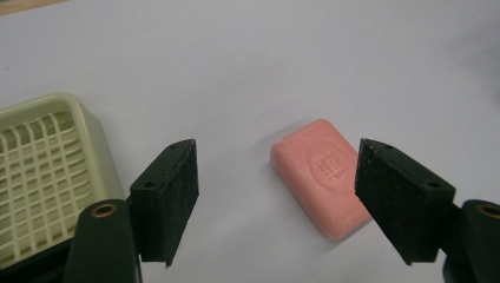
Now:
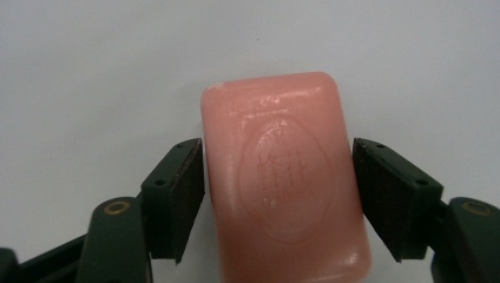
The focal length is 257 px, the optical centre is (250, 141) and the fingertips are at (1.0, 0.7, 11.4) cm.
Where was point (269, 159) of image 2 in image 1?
[321, 162]
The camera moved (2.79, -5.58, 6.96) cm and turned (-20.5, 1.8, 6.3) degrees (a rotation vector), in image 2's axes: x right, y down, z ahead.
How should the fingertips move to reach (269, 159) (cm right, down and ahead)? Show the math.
In image 1: (321, 162)
Lens distortion: small
Without the rotation = (321, 162) rotated by (20.5, -1.8, -6.3) degrees = (312, 61)
Parallax in y = 61 - 159 = -98 px
Pixels from centre = 61 - 141 = -80 px
Depth = (focal length · move down - pixels from centre · move ahead) / parallax = (257 · (-5.58) - (-80) · 6.96) / (-98) = (-1434.06 - (-556.8)) / (-98) = -877.26 / (-98) = 9.0 cm
Right of the camera = (x - centre x) · depth / focal length = (269 - 250) · 9.0 / 257 = 0.7 cm
Down from the camera = (y - centre y) · depth / focal length = (159 - 141) · 9.0 / 257 = 0.6 cm
Offset = (right, down, depth) - fingertips = (0.7, 0.6, 9.0) - (1.0, 0.7, 11.4) = (-0.3, -0.1, -2.4) cm
If I closed now, would that point be between the fingertips? yes
